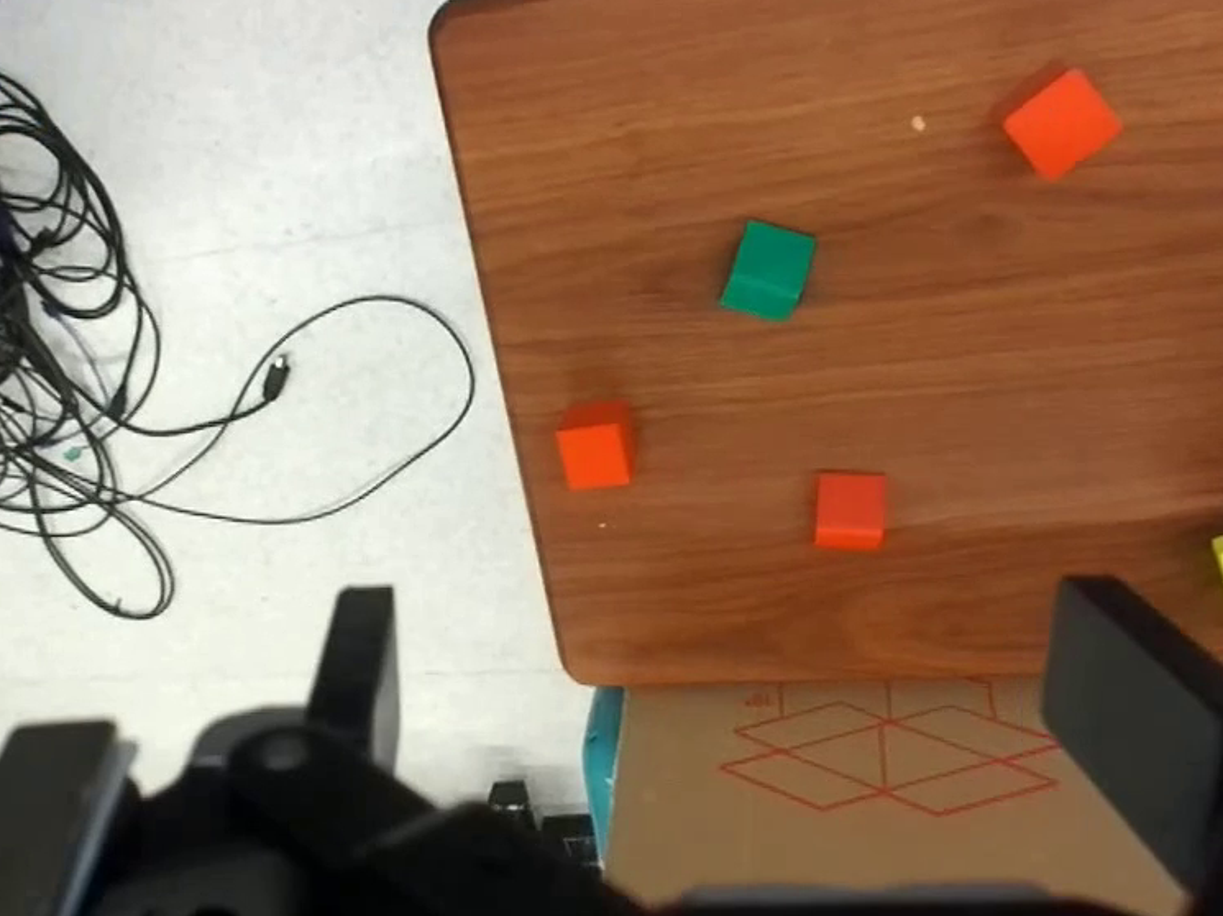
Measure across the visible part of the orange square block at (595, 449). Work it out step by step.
True size ≈ 3.9 cm
Edges: (590, 403), (600, 488)
Apparent size = √((600 - 590)² + (488 - 403)²) = 86 px
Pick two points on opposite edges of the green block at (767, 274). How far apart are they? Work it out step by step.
True size ≈ 3.8 cm
Edges: (754, 315), (783, 228)
Apparent size = √((783 - 754)² + (315 - 228)²) = 92 px
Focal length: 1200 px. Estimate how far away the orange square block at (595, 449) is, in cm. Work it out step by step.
Distance = focal length · true size / apparent size = 1200 · 3.9 / 86 = 54.4 cm
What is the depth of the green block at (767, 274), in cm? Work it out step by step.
Distance = focal length · true size / apparent size = 1200 · 3.8 / 92 = 49.6 cm
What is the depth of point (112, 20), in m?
1.33
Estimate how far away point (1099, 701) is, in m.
0.15
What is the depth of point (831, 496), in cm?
54.7
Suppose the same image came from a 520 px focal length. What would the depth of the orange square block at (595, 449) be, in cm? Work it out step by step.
Distance = focal length · true size / apparent size = 520 · 3.9 / 86 = 23.6 cm
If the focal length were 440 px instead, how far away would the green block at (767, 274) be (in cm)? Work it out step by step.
Distance = focal length · true size / apparent size = 440 · 3.8 / 92 = 18.2 cm
